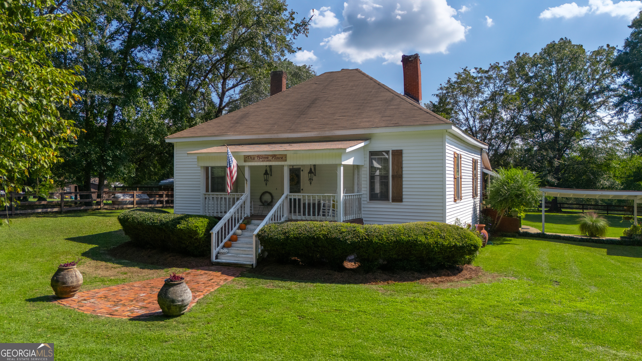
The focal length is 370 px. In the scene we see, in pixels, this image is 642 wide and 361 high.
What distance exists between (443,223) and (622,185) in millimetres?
32097

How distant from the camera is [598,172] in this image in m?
30.2

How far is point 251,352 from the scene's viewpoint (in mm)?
4883

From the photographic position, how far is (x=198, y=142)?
14680 mm

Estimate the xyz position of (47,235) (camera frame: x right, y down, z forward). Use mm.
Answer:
(-10063, 2042, 13484)

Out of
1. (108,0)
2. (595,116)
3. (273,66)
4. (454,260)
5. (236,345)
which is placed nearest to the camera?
(236,345)

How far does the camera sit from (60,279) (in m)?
7.01

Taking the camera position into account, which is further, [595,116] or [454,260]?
[595,116]

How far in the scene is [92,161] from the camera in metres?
21.8

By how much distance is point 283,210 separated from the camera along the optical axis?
11617 millimetres

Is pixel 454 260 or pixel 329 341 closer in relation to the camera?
pixel 329 341

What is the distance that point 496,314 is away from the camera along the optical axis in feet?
20.5

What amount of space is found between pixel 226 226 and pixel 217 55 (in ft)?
75.3

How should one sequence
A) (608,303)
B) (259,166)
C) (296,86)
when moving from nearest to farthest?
(608,303)
(259,166)
(296,86)

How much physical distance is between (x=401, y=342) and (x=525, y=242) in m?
11.7

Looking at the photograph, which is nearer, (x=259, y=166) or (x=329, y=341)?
(x=329, y=341)

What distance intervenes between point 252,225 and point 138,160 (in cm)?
2204

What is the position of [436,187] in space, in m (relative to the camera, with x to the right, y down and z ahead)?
(3.64, 0.23, 11.52)

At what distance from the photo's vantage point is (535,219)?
2430 cm

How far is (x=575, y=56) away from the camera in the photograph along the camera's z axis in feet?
105

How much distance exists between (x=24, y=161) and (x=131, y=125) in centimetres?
1946

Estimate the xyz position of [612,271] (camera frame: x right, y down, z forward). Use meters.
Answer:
(7.71, 2.40, 9.70)

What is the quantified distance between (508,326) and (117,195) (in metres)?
27.9
